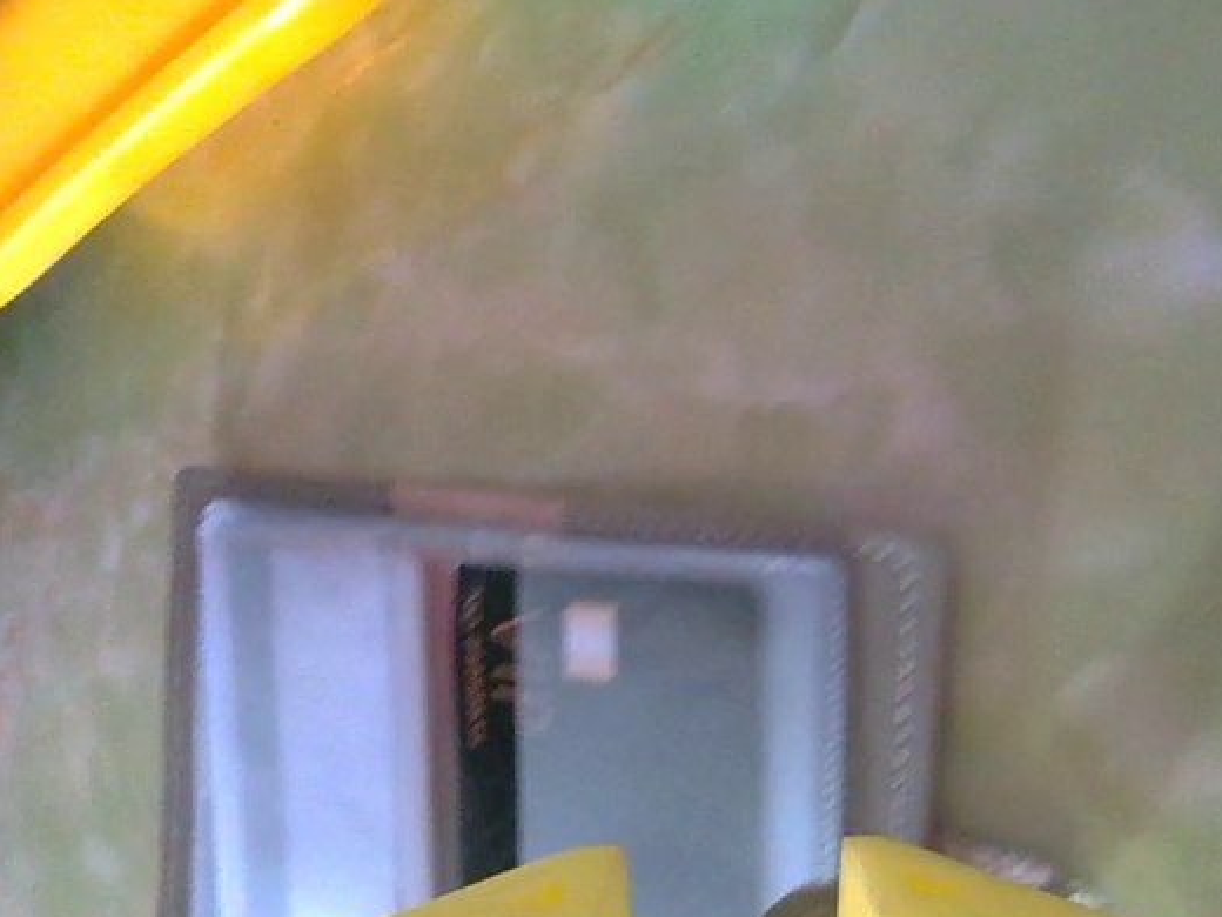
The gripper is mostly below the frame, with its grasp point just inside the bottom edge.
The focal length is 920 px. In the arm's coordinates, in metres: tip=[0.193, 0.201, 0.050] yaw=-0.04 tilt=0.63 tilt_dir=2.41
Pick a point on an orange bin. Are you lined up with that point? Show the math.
Orange bin: at (97, 67)
Going straight down, the gripper lands at: (855, 790)
Error right in the image: about -0.105 m
Error up in the image: about 0.107 m
Image right, in the arm's axes = (cos(yaw), sin(yaw)) = (cos(-0.04), sin(-0.04)) = (0.999, -0.040)
Image up, in the arm's axes = (-sin(yaw), cos(yaw)) = (0.040, 0.999)
Move = error right * image right + error up * image up = -0.105 * (0.999, -0.040) + 0.107 * (0.040, 0.999) = (-0.101, 0.111) m
Target = tip + move = (0.193, 0.201) + (-0.101, 0.111) = (0.092, 0.312) m
Distance to move = sqrt((-0.101)^2 + 0.111^2) = 0.150 m
Lined up (within 0.02 m)? 0.150 >= 0.02, so no
